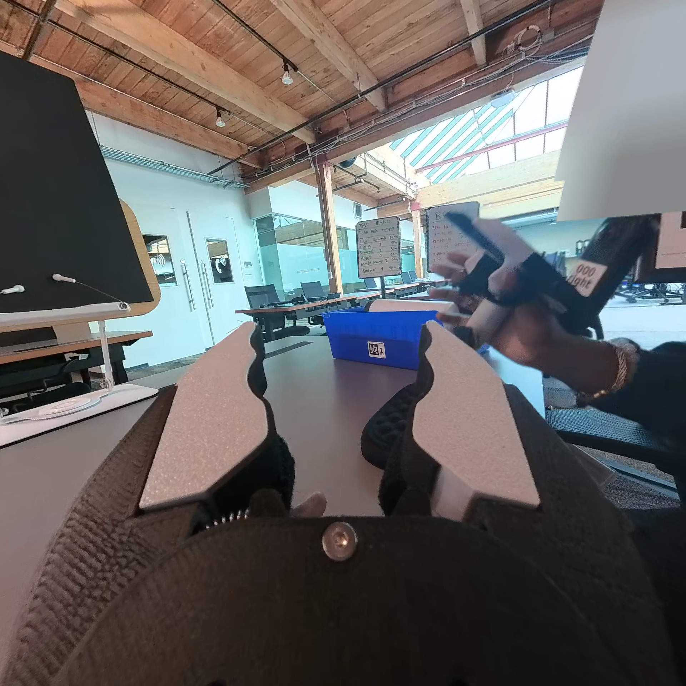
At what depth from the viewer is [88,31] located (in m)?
2.705

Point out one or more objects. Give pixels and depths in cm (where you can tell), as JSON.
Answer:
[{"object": "office chair", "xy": [612, 434], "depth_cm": 34.8}, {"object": "white stand", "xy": [106, 354], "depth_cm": 52.3}, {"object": "grey table", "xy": [326, 408], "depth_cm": 37.5}, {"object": "white cylinder", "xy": [401, 306]}, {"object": "blue bin", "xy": [371, 341], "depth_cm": 53.8}]

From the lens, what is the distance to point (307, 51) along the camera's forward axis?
3.205 metres

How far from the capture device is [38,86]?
1.618 ft

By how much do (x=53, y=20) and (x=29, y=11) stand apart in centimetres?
19.1

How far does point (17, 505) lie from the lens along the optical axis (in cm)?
24.3

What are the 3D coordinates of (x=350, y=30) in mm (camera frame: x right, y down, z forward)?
(80, -3252, 2996)

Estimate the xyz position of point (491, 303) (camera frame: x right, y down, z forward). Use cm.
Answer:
(14.9, -4.0, 28.8)

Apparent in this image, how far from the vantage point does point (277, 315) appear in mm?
2816

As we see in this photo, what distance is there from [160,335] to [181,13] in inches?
146.84

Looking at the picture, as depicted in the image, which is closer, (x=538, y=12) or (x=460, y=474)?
(x=460, y=474)

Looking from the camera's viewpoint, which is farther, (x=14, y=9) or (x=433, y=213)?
(x=14, y=9)

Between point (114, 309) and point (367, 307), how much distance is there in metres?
0.473

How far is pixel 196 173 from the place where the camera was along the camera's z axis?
461.5 cm

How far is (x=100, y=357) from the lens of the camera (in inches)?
58.69

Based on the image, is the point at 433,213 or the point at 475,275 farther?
the point at 433,213

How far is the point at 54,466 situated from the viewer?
11.81 inches

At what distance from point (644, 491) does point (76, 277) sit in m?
1.250
